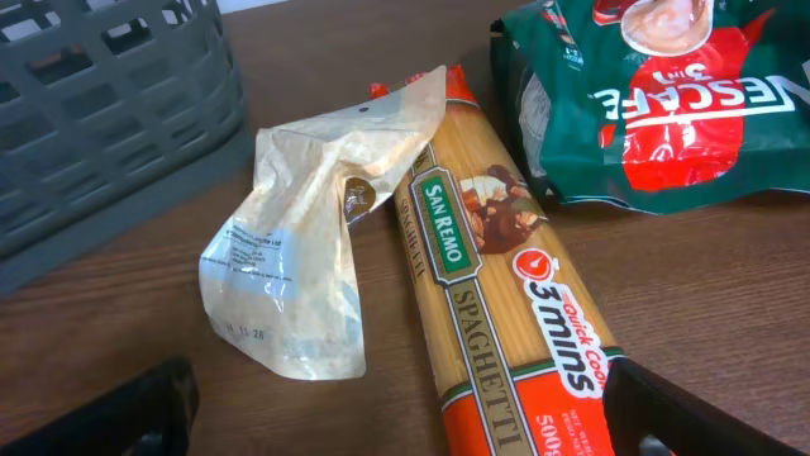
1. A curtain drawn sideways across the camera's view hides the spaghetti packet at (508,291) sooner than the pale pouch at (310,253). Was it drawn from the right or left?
right
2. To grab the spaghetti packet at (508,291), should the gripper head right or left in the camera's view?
right
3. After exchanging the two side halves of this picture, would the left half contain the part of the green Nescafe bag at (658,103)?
yes
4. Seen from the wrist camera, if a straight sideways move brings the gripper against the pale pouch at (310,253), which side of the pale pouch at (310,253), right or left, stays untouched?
left
